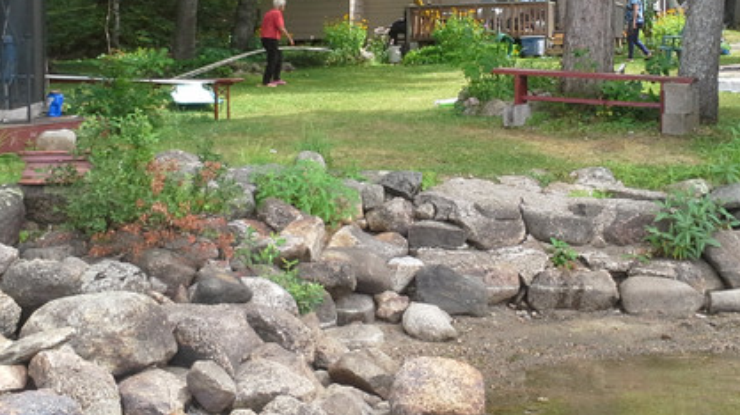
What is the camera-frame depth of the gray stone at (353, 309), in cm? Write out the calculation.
Opposite edges: (335, 308), (375, 308)
True size across the line of sight ~ 25.0 cm
Size in pixels = 375 - 335 = 40 px
Focal length ~ 1100 px
Depth = focal length * true size / size in pixels = 1100 * 25.0 / 40 = 687.5 cm
